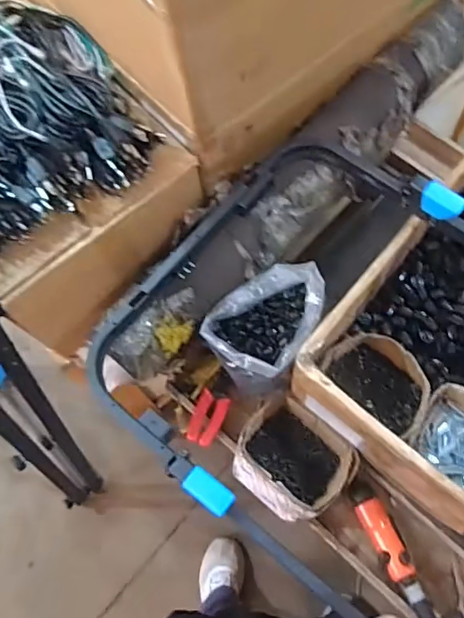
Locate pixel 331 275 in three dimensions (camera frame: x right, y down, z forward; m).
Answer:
(0.205, -0.069, 1.035)

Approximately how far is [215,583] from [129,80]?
3.758ft

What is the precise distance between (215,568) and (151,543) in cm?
25.1

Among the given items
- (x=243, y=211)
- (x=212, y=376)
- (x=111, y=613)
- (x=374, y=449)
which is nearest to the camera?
(x=374, y=449)

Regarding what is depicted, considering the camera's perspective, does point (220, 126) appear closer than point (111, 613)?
Yes

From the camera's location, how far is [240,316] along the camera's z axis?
76.8 cm

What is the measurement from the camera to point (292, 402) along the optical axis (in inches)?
31.73

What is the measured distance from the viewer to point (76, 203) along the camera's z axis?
2.420ft

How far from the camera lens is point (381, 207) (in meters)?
0.972

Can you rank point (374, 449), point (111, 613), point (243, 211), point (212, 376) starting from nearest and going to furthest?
point (374, 449), point (243, 211), point (212, 376), point (111, 613)

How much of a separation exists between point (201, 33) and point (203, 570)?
4.037ft

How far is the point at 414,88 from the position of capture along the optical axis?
0.840 metres

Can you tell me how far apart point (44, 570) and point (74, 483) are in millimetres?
370

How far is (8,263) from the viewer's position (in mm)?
698

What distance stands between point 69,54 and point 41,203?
0.851 ft

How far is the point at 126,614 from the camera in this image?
135.4 cm

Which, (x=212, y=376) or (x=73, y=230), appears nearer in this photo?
(x=73, y=230)

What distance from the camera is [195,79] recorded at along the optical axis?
24.49 inches

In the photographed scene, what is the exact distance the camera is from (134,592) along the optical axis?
137.0 cm

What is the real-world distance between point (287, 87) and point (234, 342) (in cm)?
37.6

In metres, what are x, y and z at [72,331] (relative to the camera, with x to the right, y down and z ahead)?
(-0.241, 0.035, 0.796)

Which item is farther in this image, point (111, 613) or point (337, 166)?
point (111, 613)

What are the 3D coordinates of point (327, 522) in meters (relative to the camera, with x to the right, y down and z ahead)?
(0.153, 0.338, 0.789)
